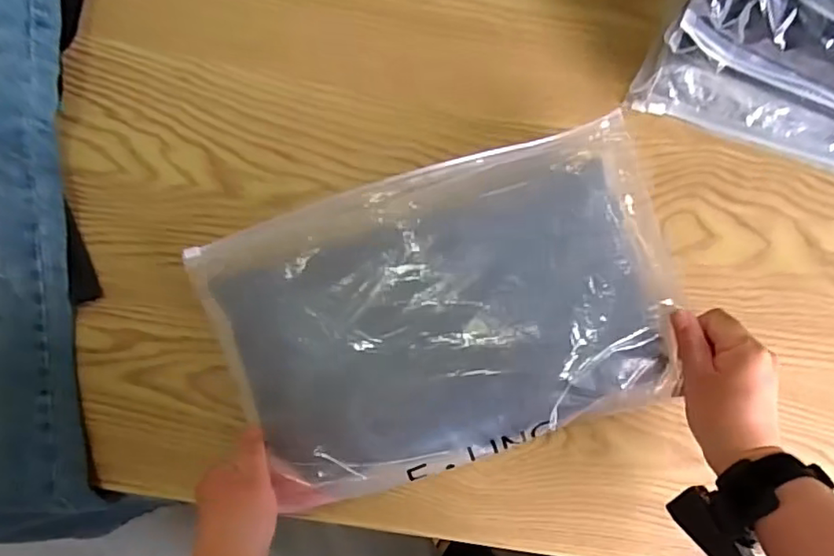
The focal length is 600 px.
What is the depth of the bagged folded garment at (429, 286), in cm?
44.8
